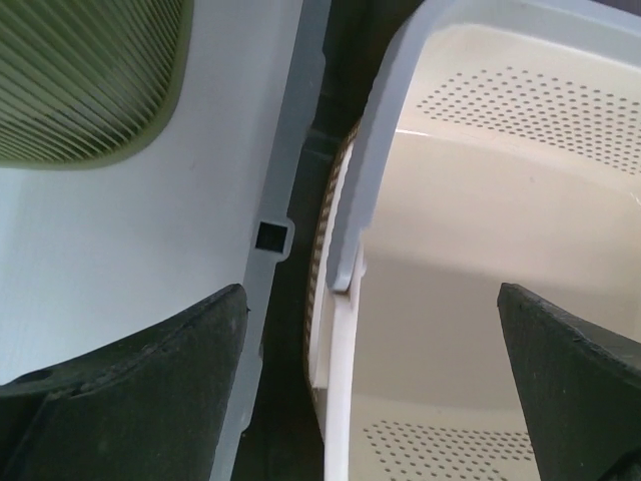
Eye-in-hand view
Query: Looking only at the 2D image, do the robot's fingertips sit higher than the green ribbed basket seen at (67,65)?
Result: no
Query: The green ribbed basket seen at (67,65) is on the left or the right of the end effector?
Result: left
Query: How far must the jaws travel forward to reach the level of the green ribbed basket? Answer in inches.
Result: 4.9 inches
